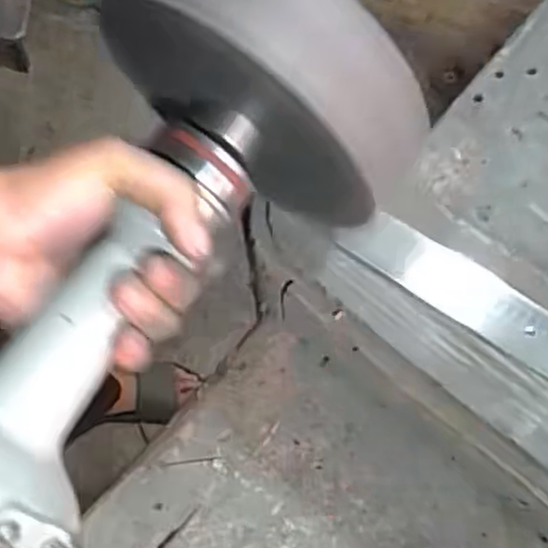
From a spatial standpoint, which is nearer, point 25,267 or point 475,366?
point 25,267

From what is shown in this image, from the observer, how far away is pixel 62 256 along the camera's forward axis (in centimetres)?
33.1

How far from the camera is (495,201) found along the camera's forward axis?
0.623 metres

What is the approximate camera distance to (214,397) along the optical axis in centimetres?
55.9

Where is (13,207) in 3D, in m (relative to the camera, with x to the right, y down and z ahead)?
(-0.115, -0.029, 0.311)

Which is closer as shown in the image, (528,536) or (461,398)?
(461,398)

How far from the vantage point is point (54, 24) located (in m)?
1.746

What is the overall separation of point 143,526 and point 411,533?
200 millimetres

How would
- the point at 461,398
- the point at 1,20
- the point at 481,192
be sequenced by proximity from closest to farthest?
1. the point at 461,398
2. the point at 481,192
3. the point at 1,20

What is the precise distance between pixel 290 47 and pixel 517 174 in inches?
15.69

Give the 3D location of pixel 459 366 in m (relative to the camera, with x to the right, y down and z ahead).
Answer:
(0.108, 0.055, 0.425)

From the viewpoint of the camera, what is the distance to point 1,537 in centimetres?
27.1

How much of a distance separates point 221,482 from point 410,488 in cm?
14.3

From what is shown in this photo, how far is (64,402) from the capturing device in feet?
1.071

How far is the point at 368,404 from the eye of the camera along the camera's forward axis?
0.561 metres

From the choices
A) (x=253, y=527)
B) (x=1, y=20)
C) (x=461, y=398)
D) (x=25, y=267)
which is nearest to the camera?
(x=25, y=267)

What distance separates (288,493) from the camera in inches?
21.07

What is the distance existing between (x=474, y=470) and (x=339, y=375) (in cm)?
12.1

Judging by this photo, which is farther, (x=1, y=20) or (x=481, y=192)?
(x=1, y=20)

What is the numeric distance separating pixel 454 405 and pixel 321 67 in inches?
8.87

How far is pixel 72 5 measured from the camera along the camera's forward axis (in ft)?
5.693

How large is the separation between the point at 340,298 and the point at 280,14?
0.194m

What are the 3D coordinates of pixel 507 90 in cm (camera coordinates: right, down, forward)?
(20.3, -15.9, 66.3)
